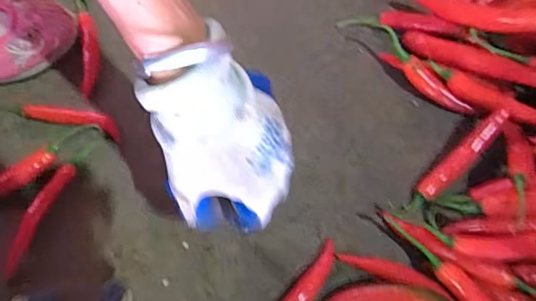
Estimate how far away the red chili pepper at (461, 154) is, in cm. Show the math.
Opposite edges: (405, 211), (507, 111)
Real size: about 12.6 cm
Apparent size = sqrt((507 - 405)^2 + (211 - 111)^2) = 143 px
Focal length: about 470 px
Depth = focal length * real size / apparent size = 470 * 12.6 / 143 = 41.4 cm
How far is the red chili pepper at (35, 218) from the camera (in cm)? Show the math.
Opposite edges: (73, 164), (5, 275)
Real size: about 12.0 cm
Apparent size = sqrt((73 - 5)^2 + (275 - 164)^2) = 130 px
Depth = focal length * real size / apparent size = 470 * 12.0 / 130 = 43.4 cm
